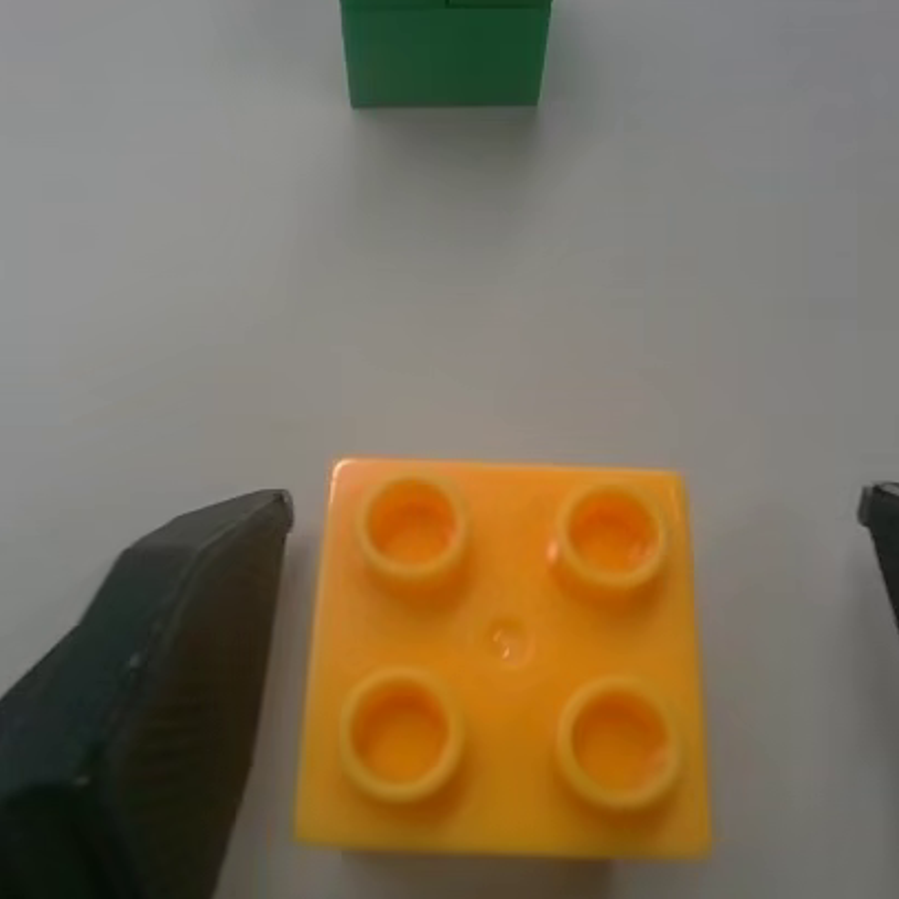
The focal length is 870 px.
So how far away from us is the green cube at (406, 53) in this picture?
Around 13.0cm.
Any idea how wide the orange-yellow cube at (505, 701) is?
Around 3.4cm.
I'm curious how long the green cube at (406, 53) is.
Around 3.0cm.
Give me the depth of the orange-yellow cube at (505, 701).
Around 7.5cm.
